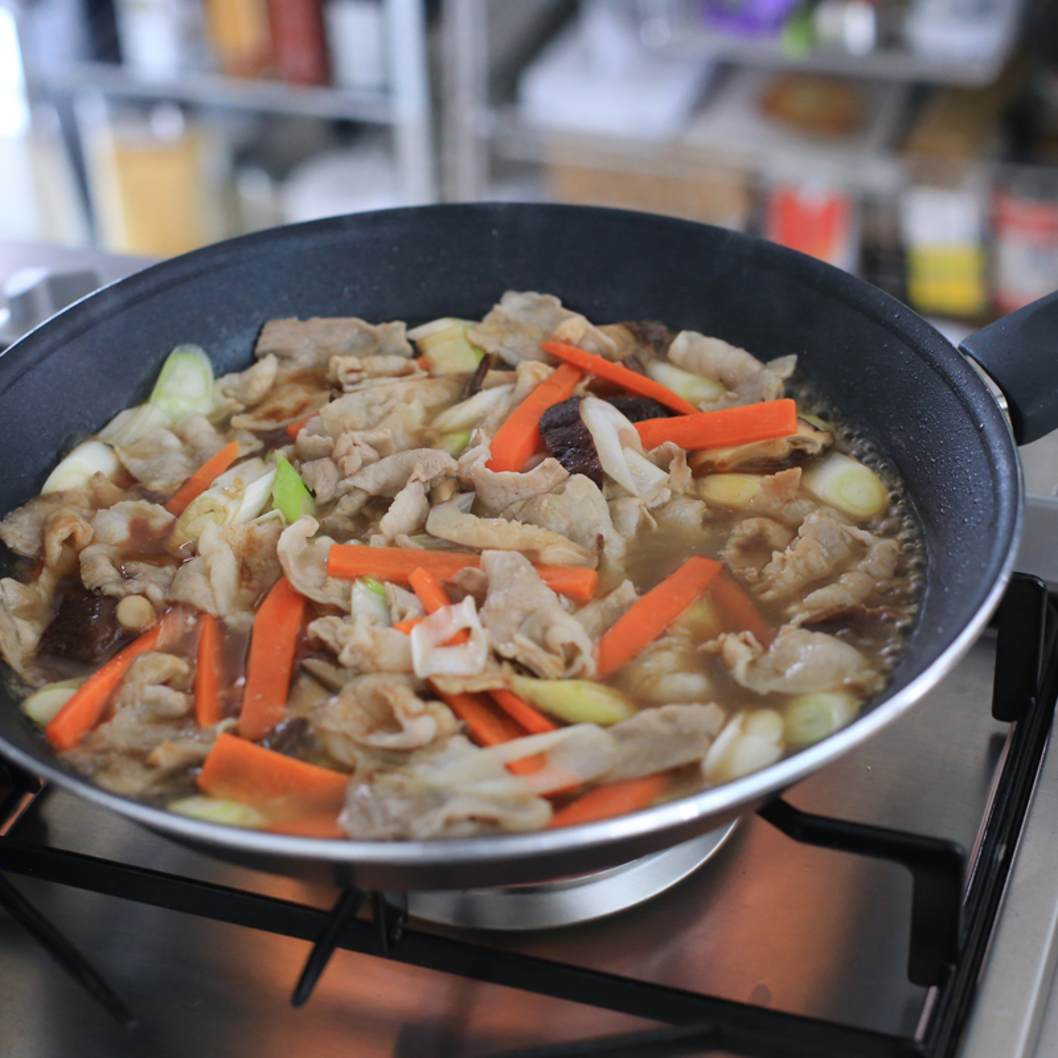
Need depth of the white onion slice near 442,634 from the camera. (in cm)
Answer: 40.9 centimeters
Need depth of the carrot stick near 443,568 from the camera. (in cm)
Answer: 44.1 centimeters
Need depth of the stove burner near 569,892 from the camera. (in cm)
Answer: 40.5 centimeters
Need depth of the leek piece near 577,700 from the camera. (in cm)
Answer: 40.2 centimeters
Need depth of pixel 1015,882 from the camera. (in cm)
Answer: 40.3 centimeters
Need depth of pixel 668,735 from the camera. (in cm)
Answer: 38.8 centimeters
